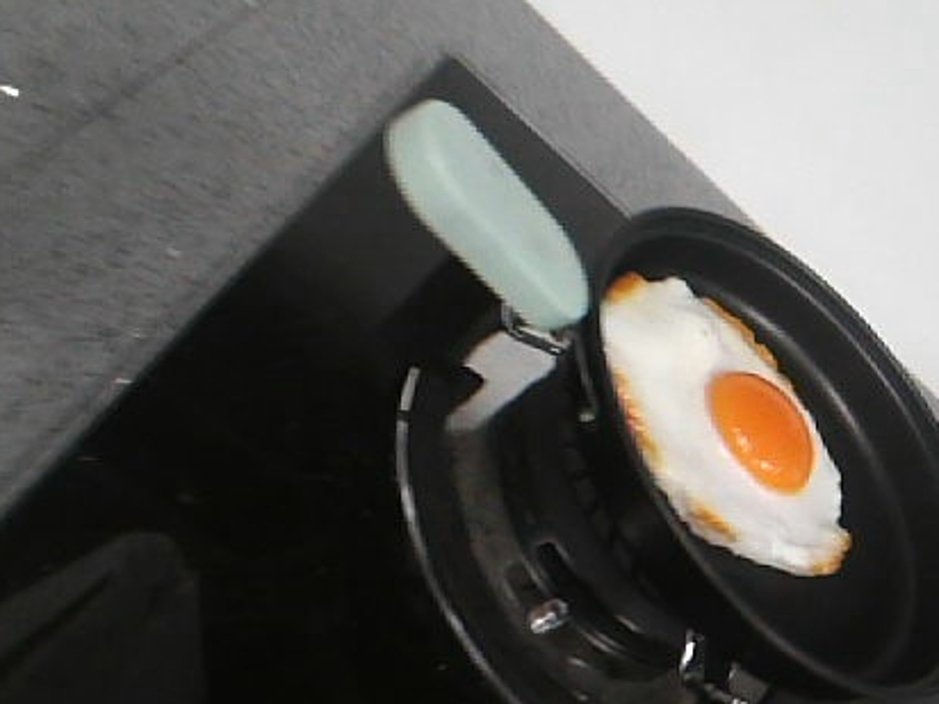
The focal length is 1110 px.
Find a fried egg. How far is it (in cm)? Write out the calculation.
Location: (728, 427)
Edge pixels: (626, 276), (810, 574)
Apparent size = sqrt((810 - 626)^2 + (574 - 276)^2) = 350 px
Actual size ≈ 10.6 cm
Depth = focal length * actual size / apparent size = 1110 * 10.6 / 350 = 33.6 cm
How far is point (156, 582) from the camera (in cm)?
8.9
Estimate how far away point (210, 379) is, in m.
0.306
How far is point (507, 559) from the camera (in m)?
0.330
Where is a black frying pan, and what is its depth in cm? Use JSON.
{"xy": [905, 547], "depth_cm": 38.1}
